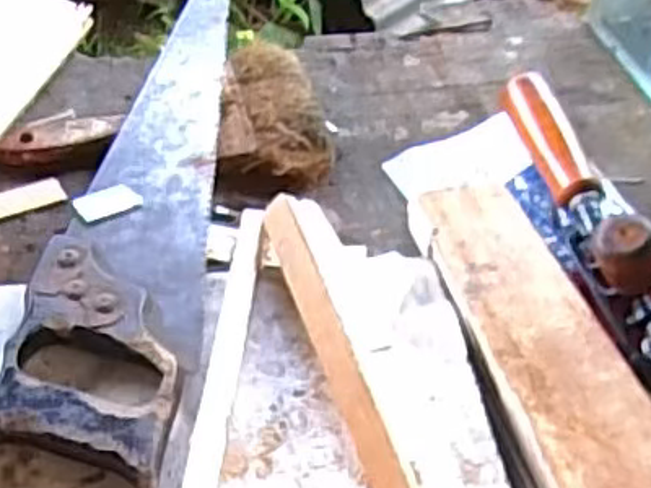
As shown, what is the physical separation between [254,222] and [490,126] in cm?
21.9

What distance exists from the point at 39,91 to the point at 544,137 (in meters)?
0.35

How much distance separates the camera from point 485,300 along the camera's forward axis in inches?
20.44

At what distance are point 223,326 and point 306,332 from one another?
44 millimetres

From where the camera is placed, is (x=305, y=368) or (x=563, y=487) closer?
(x=563, y=487)

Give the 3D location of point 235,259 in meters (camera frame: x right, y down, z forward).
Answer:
(-0.050, 0.009, 0.523)

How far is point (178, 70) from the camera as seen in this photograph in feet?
2.18

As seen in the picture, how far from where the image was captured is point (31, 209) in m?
0.59

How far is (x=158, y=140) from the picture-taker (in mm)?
609

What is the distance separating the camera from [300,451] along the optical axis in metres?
0.46

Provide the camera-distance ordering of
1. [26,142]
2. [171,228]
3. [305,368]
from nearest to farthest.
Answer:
[305,368] → [171,228] → [26,142]

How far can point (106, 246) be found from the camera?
0.53 meters

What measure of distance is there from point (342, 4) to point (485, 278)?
1935 mm

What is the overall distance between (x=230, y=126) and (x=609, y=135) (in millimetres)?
273

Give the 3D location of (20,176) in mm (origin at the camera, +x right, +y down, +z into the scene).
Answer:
(-201, -44, 609)

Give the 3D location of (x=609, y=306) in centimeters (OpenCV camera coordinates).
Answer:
(15.4, 3.4, 53.0)

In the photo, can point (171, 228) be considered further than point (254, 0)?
No

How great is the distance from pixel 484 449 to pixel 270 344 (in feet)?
0.39

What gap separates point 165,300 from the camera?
0.50 m

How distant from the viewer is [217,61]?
0.68m

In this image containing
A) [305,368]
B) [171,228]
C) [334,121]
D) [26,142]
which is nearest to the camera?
[305,368]

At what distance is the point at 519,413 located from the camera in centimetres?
47.2

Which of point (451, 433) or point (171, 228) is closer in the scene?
point (451, 433)
